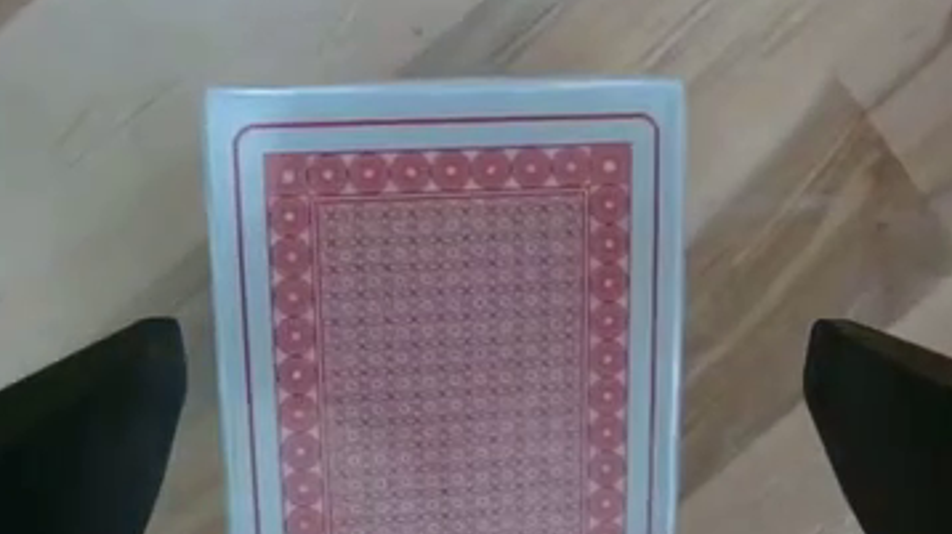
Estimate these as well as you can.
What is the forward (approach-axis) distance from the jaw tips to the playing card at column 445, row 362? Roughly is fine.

Looks like 1 cm.

